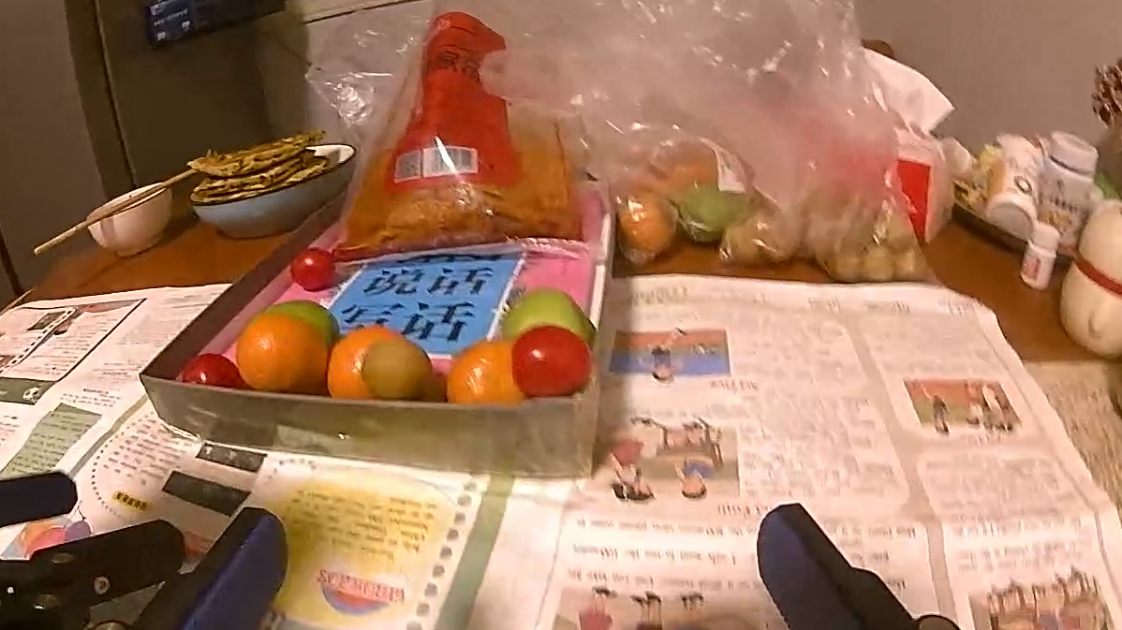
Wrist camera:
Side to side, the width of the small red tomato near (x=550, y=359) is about 0.028 meters.
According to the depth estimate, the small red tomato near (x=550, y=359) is 0.199 meters from the camera.
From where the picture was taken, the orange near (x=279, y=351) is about 0.222 meters away.
